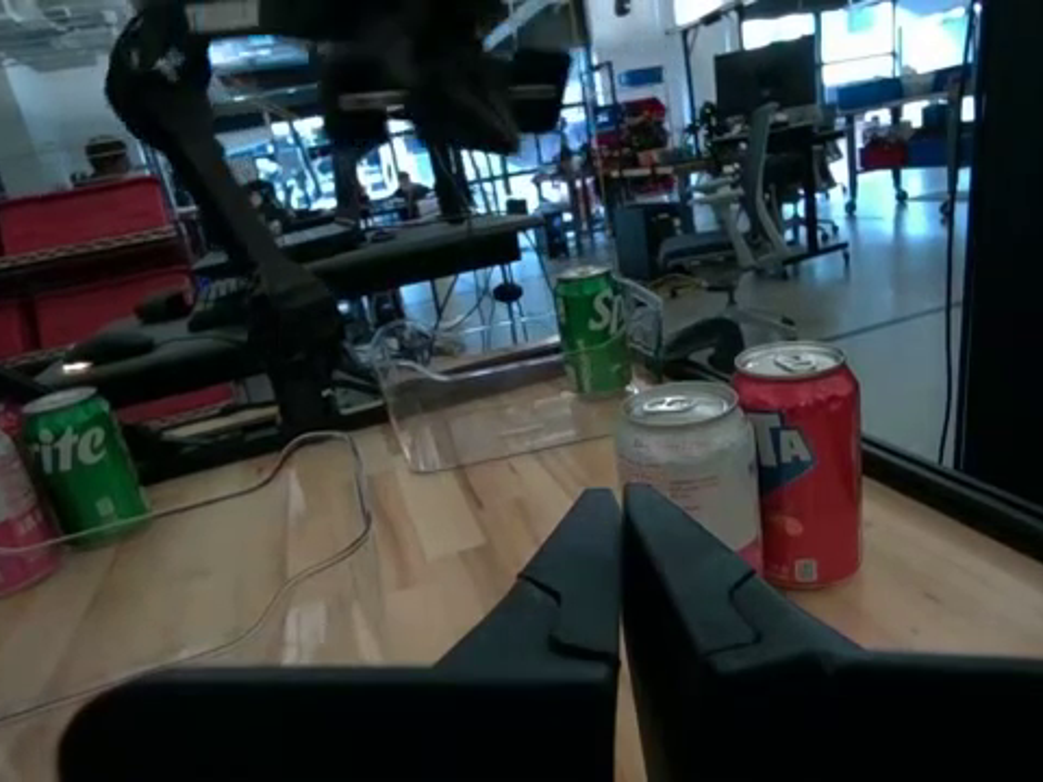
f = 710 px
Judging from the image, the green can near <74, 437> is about 128 mm long.
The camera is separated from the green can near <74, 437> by 551 mm.
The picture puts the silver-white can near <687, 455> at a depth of 319 mm.
